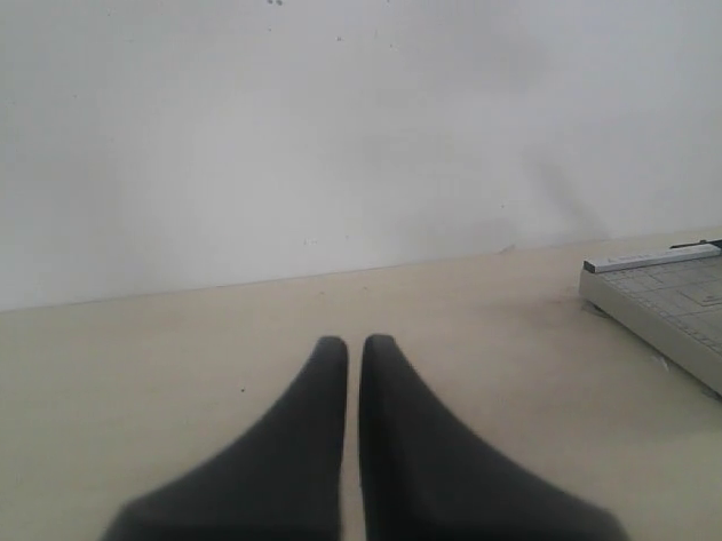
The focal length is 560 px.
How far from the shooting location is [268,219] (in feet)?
2.162

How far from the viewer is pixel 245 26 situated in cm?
56.8

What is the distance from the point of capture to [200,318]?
2.054 feet

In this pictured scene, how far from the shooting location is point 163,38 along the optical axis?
0.556 metres

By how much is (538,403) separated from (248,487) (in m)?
0.441

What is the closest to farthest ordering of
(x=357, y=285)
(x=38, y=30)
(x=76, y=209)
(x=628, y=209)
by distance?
1. (x=38, y=30)
2. (x=76, y=209)
3. (x=357, y=285)
4. (x=628, y=209)

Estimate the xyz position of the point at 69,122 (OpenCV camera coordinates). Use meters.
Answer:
(-0.295, -0.150, 0.569)

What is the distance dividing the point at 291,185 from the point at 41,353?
0.310 m

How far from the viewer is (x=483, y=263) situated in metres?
0.727

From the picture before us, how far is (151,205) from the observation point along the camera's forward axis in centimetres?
62.2

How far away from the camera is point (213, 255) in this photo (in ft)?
2.176

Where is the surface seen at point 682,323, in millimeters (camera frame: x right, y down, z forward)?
(284, 46, 505)

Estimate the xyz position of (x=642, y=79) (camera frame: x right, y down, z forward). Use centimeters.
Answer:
(34.9, -23.7, 69.7)

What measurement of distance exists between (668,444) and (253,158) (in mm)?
473

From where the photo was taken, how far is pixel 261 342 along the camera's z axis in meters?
0.574

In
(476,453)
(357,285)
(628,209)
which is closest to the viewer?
(476,453)

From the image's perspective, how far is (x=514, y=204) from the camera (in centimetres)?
72.9

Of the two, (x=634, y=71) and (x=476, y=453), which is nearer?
(x=476, y=453)

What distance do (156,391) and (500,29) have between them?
0.522 metres

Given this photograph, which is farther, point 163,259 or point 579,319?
point 163,259

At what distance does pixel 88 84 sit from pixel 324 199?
0.889ft

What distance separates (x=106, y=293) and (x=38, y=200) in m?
0.125

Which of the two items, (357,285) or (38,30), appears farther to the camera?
(357,285)
